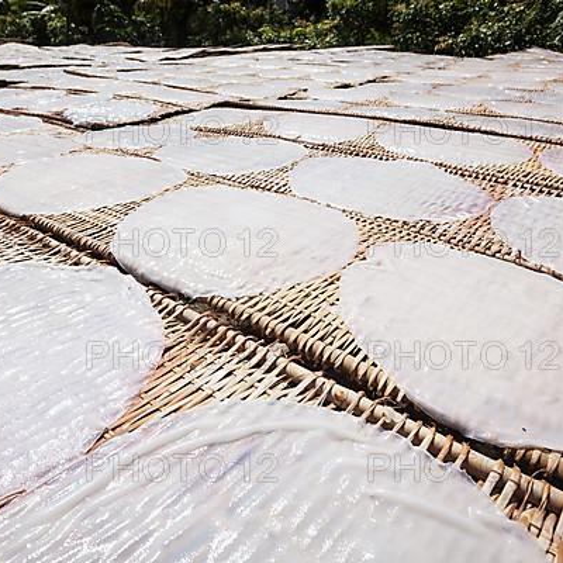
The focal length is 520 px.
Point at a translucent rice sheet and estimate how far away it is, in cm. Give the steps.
Pixel: (232, 242)
Endpoints: (111, 242), (356, 239)
Size in the image = √((356 − 111)² + (242 − 239)²) = 245 px
Physical size ≈ 33.0 cm
Depth = focal length × physical size ÷ size in the image = 520 × 33.0 ÷ 245 = 70.0 cm
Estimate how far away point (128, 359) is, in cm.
53.1
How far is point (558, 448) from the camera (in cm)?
43.9
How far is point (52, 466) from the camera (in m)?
0.44
